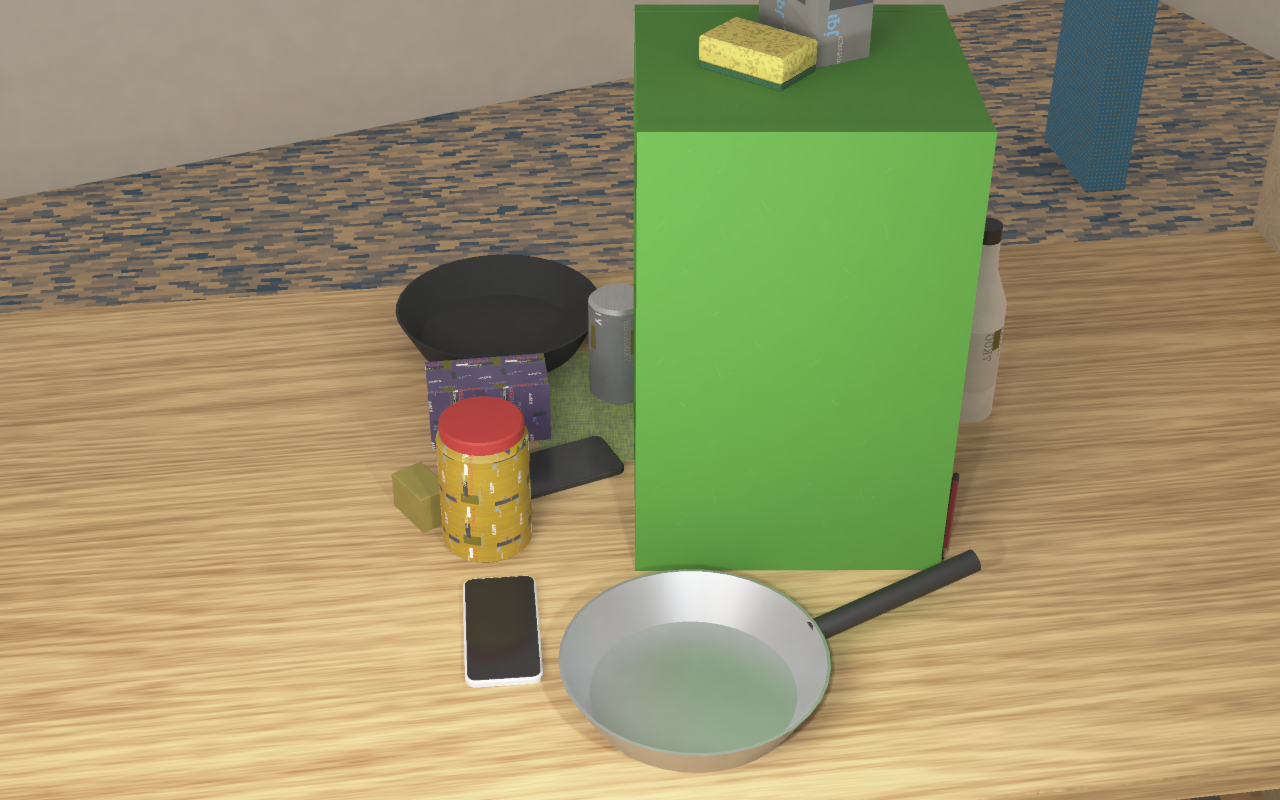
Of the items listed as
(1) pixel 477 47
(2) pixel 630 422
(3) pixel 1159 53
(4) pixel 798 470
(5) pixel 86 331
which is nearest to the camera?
(4) pixel 798 470

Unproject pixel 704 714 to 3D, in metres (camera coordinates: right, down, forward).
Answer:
(0.057, 0.277, 1.520)

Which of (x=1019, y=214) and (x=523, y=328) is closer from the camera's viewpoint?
(x=523, y=328)

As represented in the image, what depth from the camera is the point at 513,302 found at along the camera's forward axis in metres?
2.101

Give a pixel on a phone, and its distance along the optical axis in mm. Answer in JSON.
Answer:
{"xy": [501, 632], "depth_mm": 1601}

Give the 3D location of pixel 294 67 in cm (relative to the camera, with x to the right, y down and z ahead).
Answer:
(-79.4, -76.4, 396.6)

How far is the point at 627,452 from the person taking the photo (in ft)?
6.072

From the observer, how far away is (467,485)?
1.639m

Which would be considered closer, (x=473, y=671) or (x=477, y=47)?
(x=473, y=671)

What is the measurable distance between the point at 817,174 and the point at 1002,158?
2681 mm

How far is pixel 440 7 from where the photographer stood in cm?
405.2

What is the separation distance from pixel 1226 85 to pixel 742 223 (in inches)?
128.81

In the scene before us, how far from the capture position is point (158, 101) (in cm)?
386.3

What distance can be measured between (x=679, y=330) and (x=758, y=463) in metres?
0.165

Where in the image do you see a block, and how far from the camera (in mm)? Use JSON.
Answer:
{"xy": [418, 496], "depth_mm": 1715}

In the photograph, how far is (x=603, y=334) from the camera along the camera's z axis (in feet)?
6.151

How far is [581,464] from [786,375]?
0.335 metres

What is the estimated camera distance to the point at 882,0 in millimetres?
4616

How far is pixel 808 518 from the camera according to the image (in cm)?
165.3
